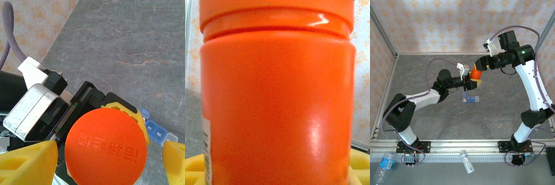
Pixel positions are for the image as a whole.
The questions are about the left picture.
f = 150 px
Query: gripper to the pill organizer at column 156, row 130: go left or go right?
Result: right
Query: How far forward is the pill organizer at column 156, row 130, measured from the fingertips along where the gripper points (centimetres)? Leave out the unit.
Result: 23.7
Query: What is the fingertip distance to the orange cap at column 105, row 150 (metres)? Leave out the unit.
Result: 0.009
